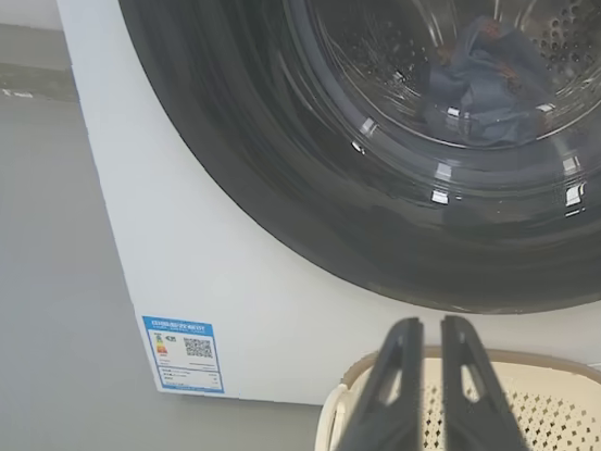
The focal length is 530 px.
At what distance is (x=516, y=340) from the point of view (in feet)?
1.701

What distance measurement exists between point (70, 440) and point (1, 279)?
283mm

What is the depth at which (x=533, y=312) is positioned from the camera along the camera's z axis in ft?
1.468

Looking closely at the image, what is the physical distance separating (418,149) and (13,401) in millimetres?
505

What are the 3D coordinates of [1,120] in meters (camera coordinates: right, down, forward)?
(-0.505, -0.179, 1.088)

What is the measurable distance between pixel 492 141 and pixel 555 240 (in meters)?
0.100

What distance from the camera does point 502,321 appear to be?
1.676 feet

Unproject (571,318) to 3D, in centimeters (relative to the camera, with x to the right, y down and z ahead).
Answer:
(26.8, 9.3, 48.4)

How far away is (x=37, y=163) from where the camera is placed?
1010mm

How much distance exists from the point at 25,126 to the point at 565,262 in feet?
3.206

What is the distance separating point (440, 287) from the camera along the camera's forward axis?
0.451 m

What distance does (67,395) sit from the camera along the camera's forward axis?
642 millimetres

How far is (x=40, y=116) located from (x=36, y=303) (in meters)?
0.473

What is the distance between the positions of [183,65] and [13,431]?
1.436 ft

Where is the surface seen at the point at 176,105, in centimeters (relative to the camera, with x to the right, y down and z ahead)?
(-7.7, -7.7, 38.4)

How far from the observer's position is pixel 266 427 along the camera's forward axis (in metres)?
0.605

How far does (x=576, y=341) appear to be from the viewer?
498 millimetres

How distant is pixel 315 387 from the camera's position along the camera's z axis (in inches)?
22.22
